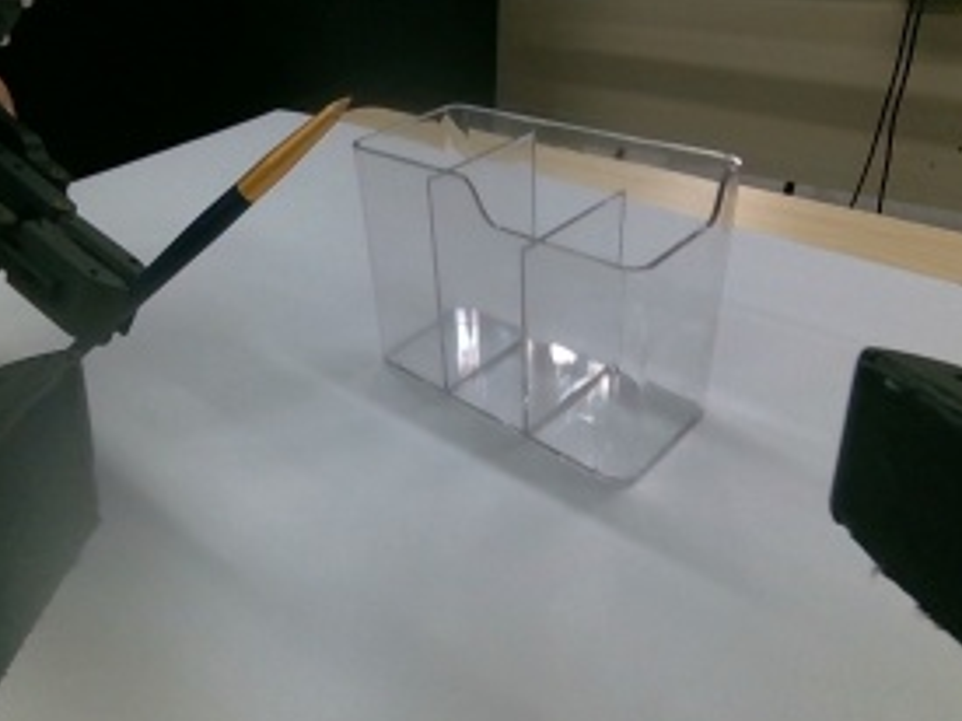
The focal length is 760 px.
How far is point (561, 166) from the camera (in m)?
0.289
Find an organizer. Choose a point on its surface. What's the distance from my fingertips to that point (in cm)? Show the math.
Where the fingertips would meet: pixel (450, 368), depth ≈ 11.2 cm
Organizer: pixel (589, 358), depth ≈ 24.1 cm
Ahead = object depth - fingertip depth = 24.1 - 11.2 = 12.9 cm
Right of the fingertips ≈ 5.4 cm
Down from the fingertips ≈ 0.5 cm
Total distance = sqrt(ahead^2 + right^2 + down^2) = sqrt(12.9^2 + 5.4^2 + 0.5^2) = 14.0 cm
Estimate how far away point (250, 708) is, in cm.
20.4
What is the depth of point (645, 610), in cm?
21.7
